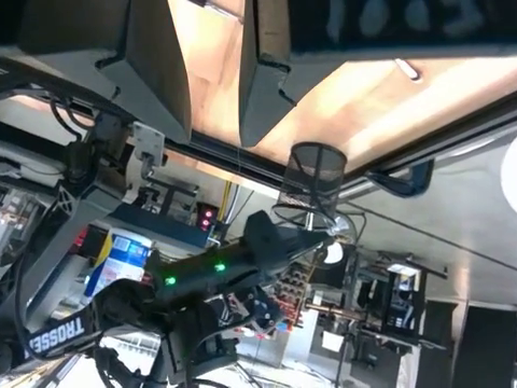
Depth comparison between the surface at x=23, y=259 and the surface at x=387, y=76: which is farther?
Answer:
The surface at x=23, y=259 is further away.
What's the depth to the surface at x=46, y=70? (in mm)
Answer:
Roughly 492 millimeters from the viewpoint.
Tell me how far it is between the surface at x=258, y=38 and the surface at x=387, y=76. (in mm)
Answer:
Roughly 300 millimeters in a straight line.
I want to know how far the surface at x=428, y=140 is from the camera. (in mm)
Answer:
395 millimeters, roughly.
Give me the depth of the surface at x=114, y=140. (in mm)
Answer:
That's 520 millimeters.
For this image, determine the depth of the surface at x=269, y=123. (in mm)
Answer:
Close to 87 millimeters.
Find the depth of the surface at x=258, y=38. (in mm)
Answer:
Close to 62 millimeters.
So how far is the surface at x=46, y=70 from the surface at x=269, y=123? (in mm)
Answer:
Straight line: 539 millimeters.
